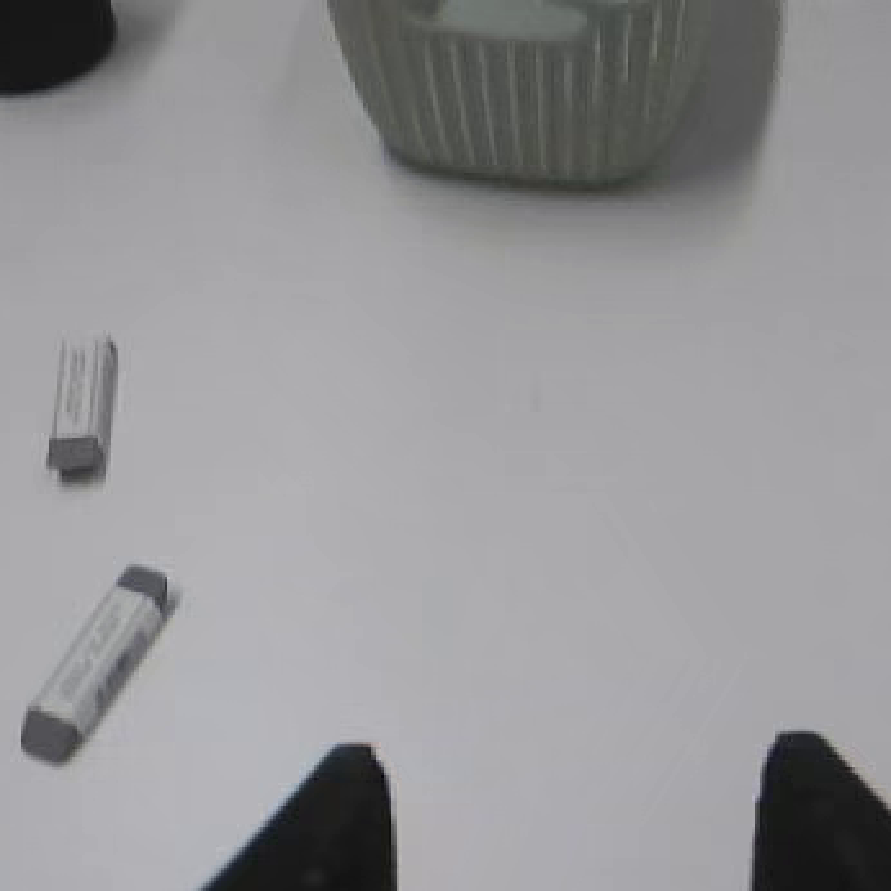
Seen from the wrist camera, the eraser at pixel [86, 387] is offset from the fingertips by 17 centimetres left.
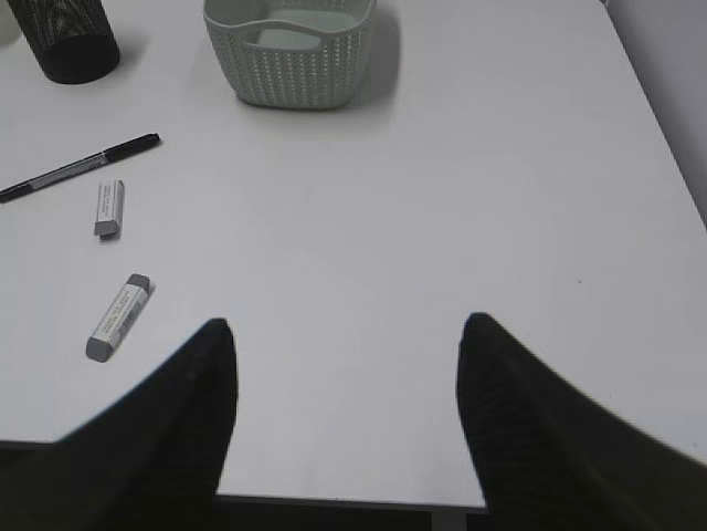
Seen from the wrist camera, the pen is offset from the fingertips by 19 centimetres left.
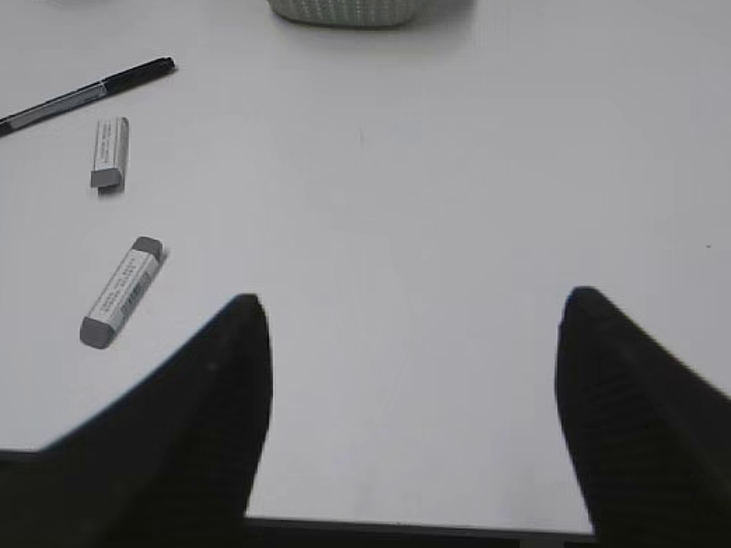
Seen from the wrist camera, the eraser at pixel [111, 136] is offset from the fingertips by 19 centimetres left.
